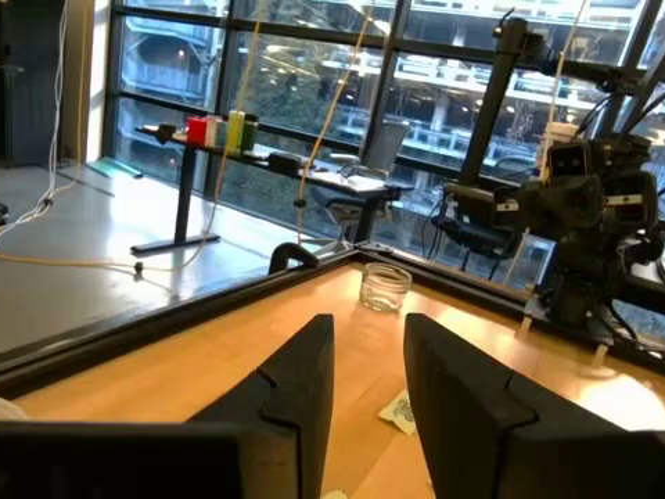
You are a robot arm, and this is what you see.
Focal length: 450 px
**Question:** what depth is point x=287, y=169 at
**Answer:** 7.4 feet

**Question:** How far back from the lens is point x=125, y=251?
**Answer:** 9.3 feet

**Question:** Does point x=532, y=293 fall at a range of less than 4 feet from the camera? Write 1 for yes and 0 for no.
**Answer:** 1

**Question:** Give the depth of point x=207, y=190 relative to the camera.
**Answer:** 13.4 feet

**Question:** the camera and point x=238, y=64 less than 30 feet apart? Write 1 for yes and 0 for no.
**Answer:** 1

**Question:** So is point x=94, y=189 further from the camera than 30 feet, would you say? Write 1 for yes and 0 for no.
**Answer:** 0

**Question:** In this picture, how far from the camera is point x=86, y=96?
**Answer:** 14.2 feet

